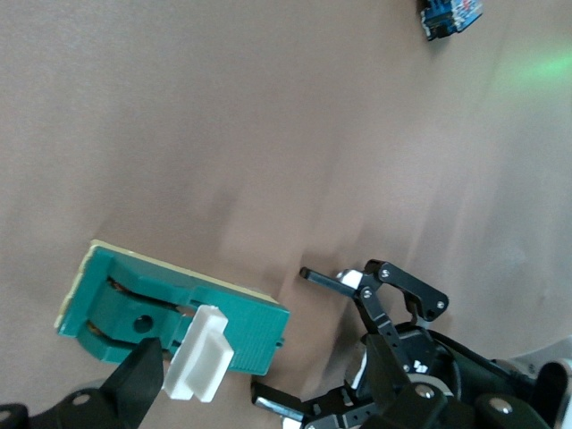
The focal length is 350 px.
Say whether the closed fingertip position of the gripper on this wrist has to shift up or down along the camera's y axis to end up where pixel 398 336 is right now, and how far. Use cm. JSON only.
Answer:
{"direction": "down", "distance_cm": 2.0}

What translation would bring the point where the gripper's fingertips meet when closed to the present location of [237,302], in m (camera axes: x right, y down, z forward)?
(-0.018, -0.010, 0.033)

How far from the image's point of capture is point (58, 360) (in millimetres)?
180

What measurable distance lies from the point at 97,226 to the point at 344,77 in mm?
190

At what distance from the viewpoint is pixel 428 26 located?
0.280 m

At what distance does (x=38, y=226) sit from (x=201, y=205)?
8.2cm

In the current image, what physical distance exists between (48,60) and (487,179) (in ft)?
1.242

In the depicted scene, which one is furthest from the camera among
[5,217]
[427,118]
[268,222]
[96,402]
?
[427,118]

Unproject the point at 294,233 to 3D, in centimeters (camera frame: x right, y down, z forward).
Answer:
(0.5, 1.3, 24.7)

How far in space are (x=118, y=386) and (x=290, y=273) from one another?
5.84 inches

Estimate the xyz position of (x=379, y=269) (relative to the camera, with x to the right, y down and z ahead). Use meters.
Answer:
(0.061, 0.036, 0.232)

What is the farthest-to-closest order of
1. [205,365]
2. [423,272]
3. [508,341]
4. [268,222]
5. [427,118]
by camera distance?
[508,341] > [423,272] > [427,118] > [268,222] > [205,365]

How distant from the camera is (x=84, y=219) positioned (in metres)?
0.179

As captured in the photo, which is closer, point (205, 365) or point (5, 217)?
point (205, 365)

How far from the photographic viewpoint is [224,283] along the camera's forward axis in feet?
0.710

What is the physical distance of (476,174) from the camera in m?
0.348

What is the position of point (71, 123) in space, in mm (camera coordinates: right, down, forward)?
(-108, -46, 171)

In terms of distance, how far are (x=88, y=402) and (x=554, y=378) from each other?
0.756 ft

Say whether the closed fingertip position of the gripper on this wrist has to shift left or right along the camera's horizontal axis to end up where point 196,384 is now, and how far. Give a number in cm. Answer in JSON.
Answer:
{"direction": "left", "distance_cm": 2.7}

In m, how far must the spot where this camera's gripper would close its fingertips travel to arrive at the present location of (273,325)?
0.049

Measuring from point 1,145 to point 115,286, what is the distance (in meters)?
0.084

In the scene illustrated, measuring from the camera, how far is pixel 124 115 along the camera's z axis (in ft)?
0.597

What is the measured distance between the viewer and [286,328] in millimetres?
254

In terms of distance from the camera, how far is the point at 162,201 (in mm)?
198

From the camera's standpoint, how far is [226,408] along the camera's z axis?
0.780 feet

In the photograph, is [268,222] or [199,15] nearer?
[199,15]
